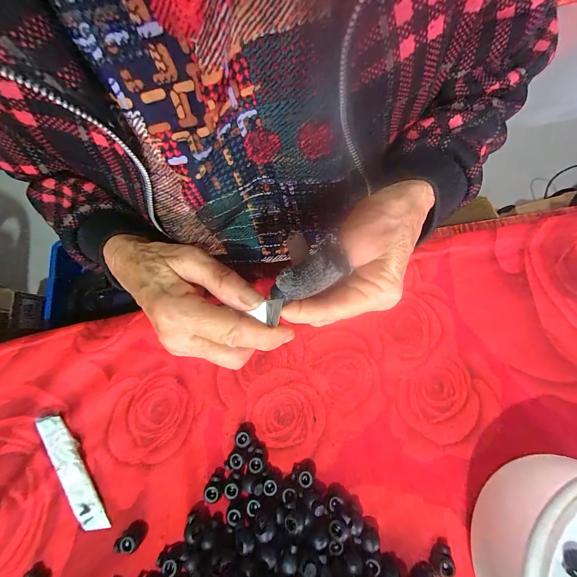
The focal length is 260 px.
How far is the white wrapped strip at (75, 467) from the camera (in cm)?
21.4
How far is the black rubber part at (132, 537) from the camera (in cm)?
20.1
